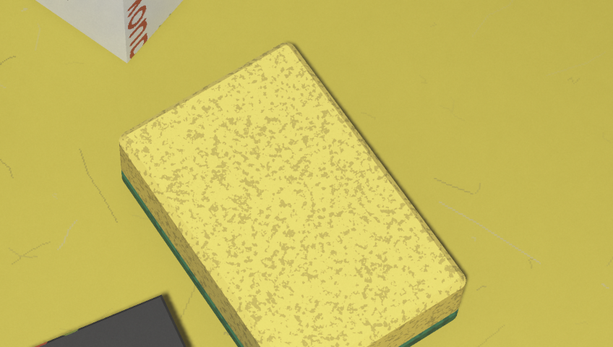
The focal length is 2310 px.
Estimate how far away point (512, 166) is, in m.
0.70
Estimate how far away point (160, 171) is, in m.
0.66
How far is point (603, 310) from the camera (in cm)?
68.1
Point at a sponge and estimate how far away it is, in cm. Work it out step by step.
Pixel: (288, 214)
Edge pixels: (197, 289), (380, 162)
Apparent span = √((380 − 197)² + (289 − 162)²) = 223 px
Actual span ≈ 6.5 cm
Distance from the camera = focal length × actual span / apparent span = 2310 × 6.5 / 223 = 67.3 cm
